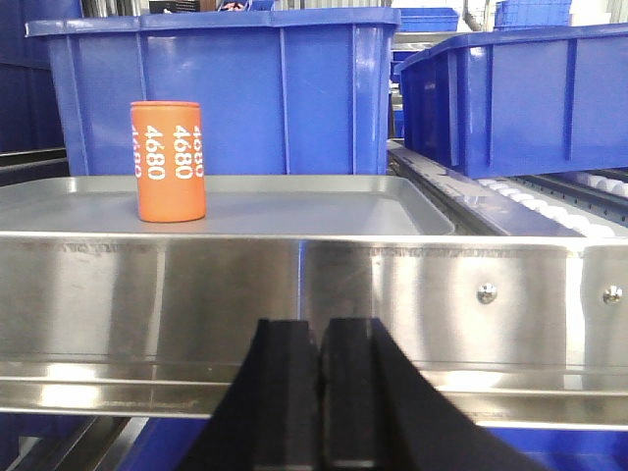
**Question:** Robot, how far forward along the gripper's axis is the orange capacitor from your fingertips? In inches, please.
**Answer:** 8.6 in

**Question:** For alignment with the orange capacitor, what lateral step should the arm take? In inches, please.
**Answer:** left: 3.7 in

